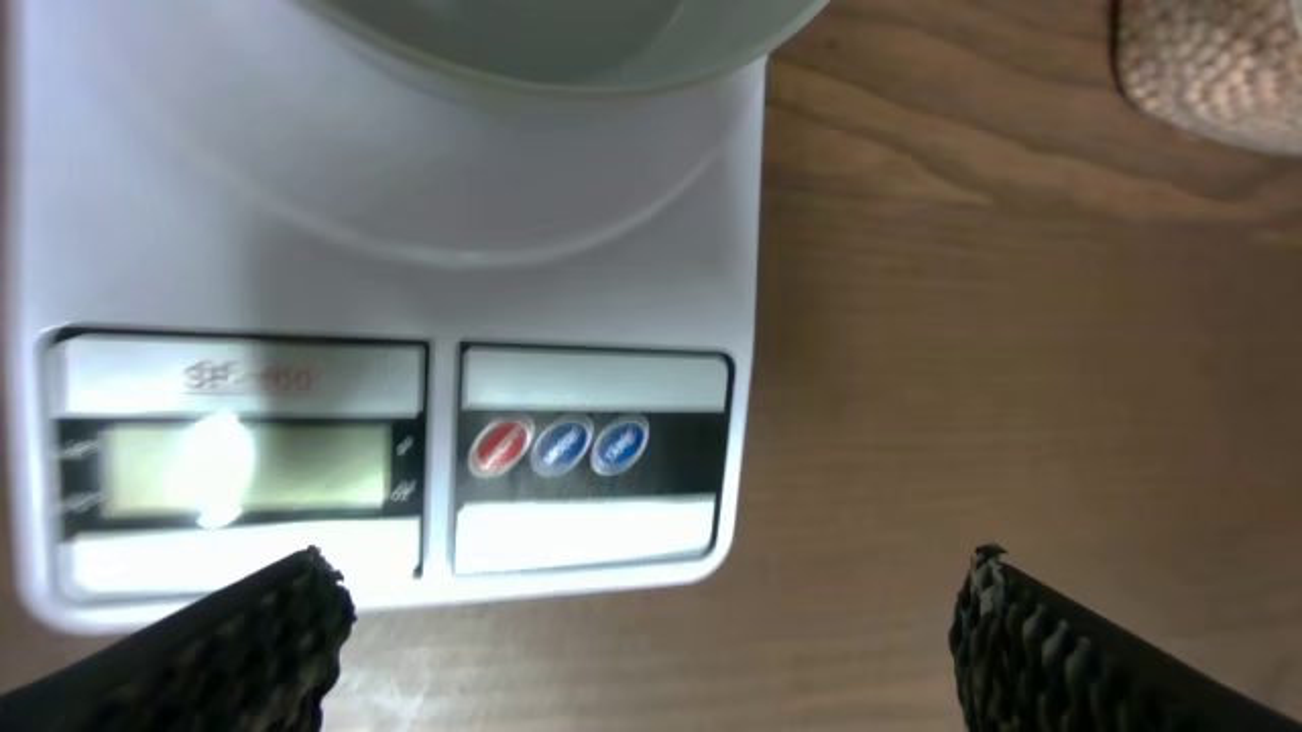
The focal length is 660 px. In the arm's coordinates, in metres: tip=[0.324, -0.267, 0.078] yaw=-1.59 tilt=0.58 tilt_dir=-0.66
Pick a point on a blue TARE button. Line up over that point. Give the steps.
Blue TARE button: at (621, 440)
Going straight down, the gripper lands at: (547, 507)
Offset right in the picture ≈ 0.018 m
Offset up in the picture ≈ 0.016 m
Picture right, in the arm's axes = (cos(yaw), sin(yaw)) = (cos(-1.59), sin(-1.59)) = (-0.019, -1.000)
Picture up, in the arm's axes = (-sin(yaw), cos(yaw)) = (1.000, -0.019)
Move = offset right * picture right + offset up * picture up = 0.018 * (-0.019, -1.000) + 0.016 * (1.000, -0.019) = (0.016, -0.018) m
New position = tip + move = (0.324, -0.267) + (0.016, -0.018) = (0.340, -0.285) m
Length of the move = sqrt(0.016^2 + (-0.018)^2) = 0.024 m
Lined up already (within 0.02 m)? 0.024 >= 0.02, so no
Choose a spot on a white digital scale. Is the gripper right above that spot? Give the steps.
White digital scale: at (381, 303)
Going straight down, the gripper lands at: (547, 507)
Offset right in the picture ≈ -0.038 m
Offset up in the picture ≈ 0.047 m
Picture right, in the arm's axes = (cos(yaw), sin(yaw)) = (cos(-1.59), sin(-1.59)) = (-0.019, -1.000)
Picture up, in the arm's axes = (-sin(yaw), cos(yaw)) = (1.000, -0.019)
Move = offset right * picture right + offset up * picture up = -0.038 * (-0.019, -1.000) + 0.047 * (1.000, -0.019) = (0.048, 0.037) m
New position = tip + move = (0.324, -0.267) + (0.048, 0.037) = (0.372, -0.230) m
Length of the move = sqrt(0.048^2 + 0.037^2) = 0.061 m
Lined up (within 0.02 m)? 0.061 >= 0.02, so no
